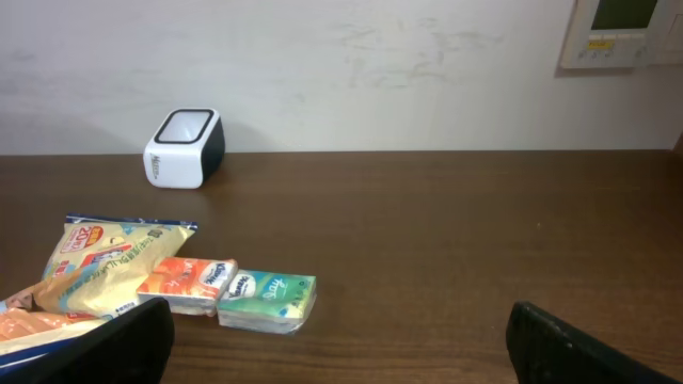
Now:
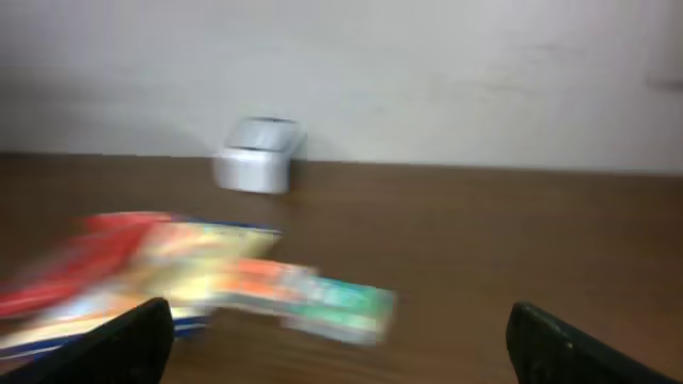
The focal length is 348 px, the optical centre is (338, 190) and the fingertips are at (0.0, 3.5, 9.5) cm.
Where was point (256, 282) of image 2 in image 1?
[179, 281]
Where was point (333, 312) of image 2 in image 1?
[258, 304]
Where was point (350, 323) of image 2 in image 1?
[274, 313]
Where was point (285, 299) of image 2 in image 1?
[209, 295]
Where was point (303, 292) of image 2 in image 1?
[226, 287]
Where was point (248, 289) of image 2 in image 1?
[170, 289]
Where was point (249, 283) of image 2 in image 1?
[171, 282]
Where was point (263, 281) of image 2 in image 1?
[185, 279]
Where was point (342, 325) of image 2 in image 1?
[266, 316]
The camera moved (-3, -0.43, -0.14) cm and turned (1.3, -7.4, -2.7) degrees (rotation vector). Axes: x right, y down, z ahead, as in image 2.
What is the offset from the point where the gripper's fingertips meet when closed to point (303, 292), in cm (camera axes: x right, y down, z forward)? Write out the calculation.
Same point in image 1: (226, 287)
Lens distortion: small
With the camera's turn undone = (226, 287) rotated by (-1.3, 7.4, 2.7) degrees = (269, 288)
Disparity in x = 269 - 303 = -34 px
Pixels from centre = 269 - 338 = -69 px
Depth = (focal length * move right - pixels from centre * move ahead) / disparity = (348 * (-3) - (-69) * (-0.14)) / (-34) = (-1044 - 9.66) / (-34) = -1053.66 / (-34) = 31.0 cm
Right of the camera = (x - centre x) * depth / focal length = (303 - 338) * 31.0 / 348 = -3.1 cm
Down from the camera = (y - centre y) * depth / focal length = (292 - 190) * 31.0 / 348 = 9.1 cm
Offset = (right, down, depth) - fingertips = (-3.1, 9.1, 31.0) - (0.0, 3.5, 9.5) = (-3.1, 5.6, 21.5) cm
Between the fingers? no
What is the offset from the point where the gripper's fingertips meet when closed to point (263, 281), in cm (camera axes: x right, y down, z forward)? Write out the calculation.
Same point in image 1: (185, 279)
Lens distortion: small
With the camera's turn undone = (185, 279) rotated by (-1.3, 7.4, 2.7) degrees = (231, 277)
Disparity in x = 231 - 263 = -32 px
Pixels from centre = 231 - 338 = -107 px
Depth = (focal length * move right - pixels from centre * move ahead) / disparity = (348 * (-3) - (-107) * (-0.14)) / (-32) = (-1044 - 14.98) / (-32) = -1058.98 / (-32) = 33.1 cm
Right of the camera = (x - centre x) * depth / focal length = (263 - 338) * 33.1 / 348 = -7.1 cm
Down from the camera = (y - centre y) * depth / focal length = (281 - 190) * 33.1 / 348 = 8.7 cm
Offset = (right, down, depth) - fingertips = (-7.1, 8.7, 33.1) - (0.0, 3.5, 9.5) = (-7.1, 5.2, 23.6) cm
Between the fingers? no
